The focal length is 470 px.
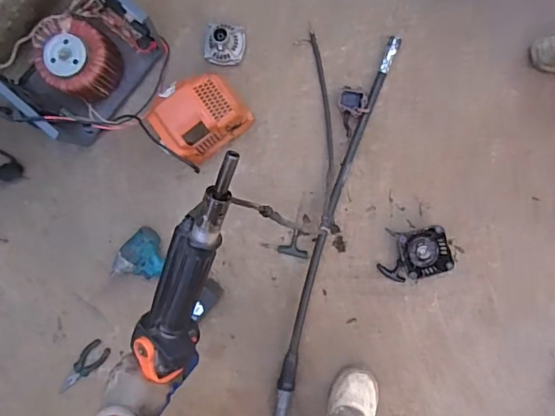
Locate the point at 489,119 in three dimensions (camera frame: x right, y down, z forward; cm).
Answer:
(48.7, -20.4, 109.1)

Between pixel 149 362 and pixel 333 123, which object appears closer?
pixel 149 362

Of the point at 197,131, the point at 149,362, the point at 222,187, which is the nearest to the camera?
the point at 222,187

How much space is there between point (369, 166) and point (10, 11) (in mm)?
851

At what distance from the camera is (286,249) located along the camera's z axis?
1.110 meters

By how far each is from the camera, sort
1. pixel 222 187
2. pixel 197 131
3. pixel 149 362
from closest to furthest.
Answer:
pixel 222 187 → pixel 149 362 → pixel 197 131

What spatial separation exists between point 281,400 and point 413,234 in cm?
48.1

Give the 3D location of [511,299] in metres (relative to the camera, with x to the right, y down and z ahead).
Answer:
(0.532, 0.207, 1.094)

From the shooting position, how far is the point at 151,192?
1105 mm

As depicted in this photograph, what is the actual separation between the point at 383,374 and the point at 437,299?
0.213 metres

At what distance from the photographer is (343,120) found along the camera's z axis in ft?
3.513

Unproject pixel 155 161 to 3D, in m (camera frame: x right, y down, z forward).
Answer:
(-0.283, -0.109, 1.095)

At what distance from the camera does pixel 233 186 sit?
110.9 centimetres

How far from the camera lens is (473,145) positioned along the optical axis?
1.098 metres

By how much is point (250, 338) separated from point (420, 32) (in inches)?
31.93

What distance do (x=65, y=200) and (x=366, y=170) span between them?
0.707 metres

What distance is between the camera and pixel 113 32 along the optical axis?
104.8cm

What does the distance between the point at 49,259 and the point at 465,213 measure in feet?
3.202

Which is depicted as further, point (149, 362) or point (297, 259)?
point (297, 259)

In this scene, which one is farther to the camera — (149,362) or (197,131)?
(197,131)

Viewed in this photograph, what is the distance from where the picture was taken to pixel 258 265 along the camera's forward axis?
1118mm

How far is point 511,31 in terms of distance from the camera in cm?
108.0

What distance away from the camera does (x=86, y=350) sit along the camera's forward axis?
1.127 m
